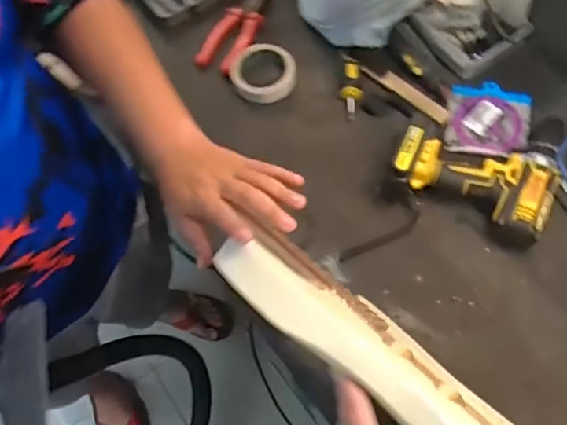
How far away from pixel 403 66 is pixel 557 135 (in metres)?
0.244

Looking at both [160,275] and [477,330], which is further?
[160,275]

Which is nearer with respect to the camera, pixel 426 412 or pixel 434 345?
pixel 426 412

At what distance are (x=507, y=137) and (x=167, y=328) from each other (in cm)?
93.6

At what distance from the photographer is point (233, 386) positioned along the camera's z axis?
1.451 metres

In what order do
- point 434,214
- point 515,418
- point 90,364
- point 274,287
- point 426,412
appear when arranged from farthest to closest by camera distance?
point 90,364 > point 434,214 > point 515,418 > point 274,287 > point 426,412

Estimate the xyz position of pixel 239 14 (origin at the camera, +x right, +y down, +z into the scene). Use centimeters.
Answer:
(-7.2, -32.4, 94.3)

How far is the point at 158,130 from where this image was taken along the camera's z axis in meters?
0.584

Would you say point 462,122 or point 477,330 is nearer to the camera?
point 477,330

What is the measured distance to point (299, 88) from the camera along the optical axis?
88.7 cm

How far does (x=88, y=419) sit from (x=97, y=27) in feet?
3.592

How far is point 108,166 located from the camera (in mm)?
747

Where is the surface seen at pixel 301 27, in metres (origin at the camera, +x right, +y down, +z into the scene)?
(0.030, -0.304, 0.945)

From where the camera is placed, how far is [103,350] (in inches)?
40.03

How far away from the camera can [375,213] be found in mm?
791

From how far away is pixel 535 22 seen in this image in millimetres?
834

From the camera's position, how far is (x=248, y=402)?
4.778ft

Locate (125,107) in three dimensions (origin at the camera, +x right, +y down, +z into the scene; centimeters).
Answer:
(-16.1, -10.8, 58.9)

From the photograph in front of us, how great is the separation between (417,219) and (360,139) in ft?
0.494

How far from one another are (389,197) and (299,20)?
0.356 m

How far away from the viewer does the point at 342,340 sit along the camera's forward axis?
0.459 m

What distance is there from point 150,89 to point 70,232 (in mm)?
173

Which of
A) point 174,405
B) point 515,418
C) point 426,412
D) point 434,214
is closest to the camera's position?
point 426,412
